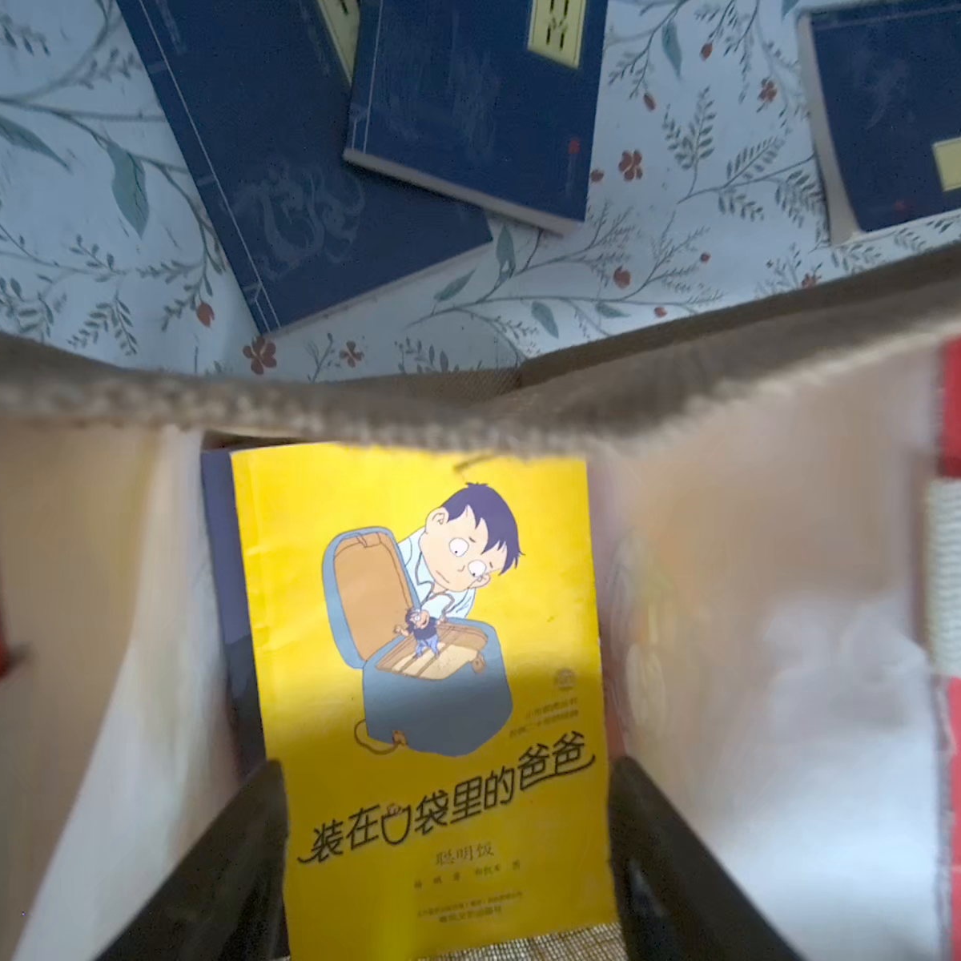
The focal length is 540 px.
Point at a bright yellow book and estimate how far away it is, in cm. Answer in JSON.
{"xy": [419, 562], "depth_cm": 19.5}
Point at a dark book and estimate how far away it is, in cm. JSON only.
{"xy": [477, 74], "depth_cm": 27.4}
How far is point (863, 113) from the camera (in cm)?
33.7
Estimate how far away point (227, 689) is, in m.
0.198
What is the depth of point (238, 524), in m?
0.188
